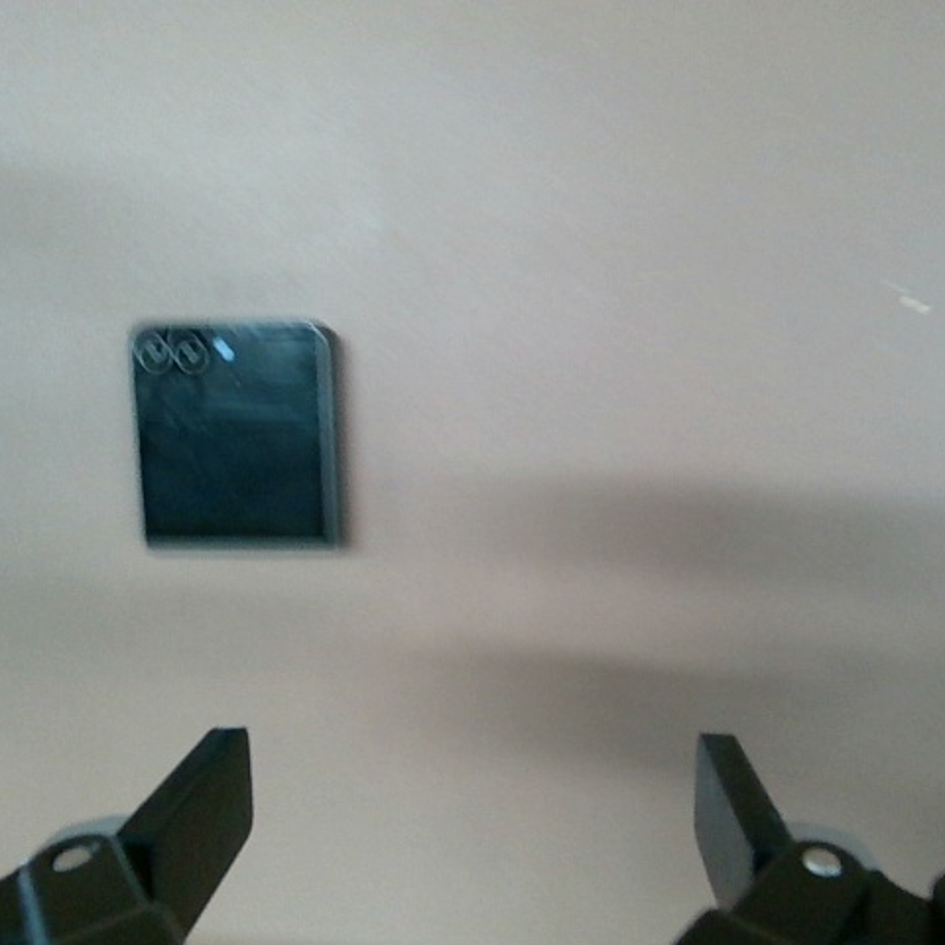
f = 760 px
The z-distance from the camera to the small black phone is twenty-eight centimetres.
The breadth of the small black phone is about eight centimetres.
